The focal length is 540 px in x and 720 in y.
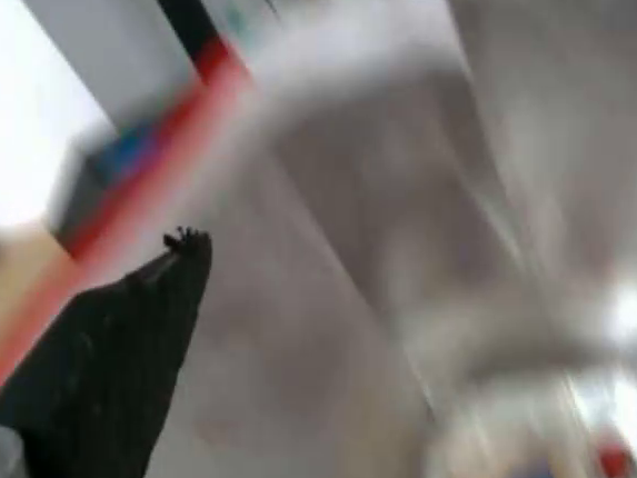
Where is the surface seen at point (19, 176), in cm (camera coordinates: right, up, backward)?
(-44.1, 7.0, -87.2)

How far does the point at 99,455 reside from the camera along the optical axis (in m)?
0.085

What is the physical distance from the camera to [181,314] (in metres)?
0.115

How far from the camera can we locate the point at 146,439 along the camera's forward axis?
0.100 metres

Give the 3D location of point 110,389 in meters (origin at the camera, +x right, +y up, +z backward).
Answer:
(-0.032, -0.018, -0.089)

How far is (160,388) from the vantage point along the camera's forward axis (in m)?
0.105

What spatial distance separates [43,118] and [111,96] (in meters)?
0.092

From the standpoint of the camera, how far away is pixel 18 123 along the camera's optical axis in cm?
81.4

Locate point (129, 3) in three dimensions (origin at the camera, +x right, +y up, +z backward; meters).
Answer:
(-0.278, 0.264, -0.855)

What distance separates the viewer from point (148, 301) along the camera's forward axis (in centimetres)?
10.2

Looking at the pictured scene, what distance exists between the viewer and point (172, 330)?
0.111 metres

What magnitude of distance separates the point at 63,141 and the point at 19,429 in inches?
32.12

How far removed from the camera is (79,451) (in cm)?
8.0

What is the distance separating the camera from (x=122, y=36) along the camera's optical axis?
83.7cm
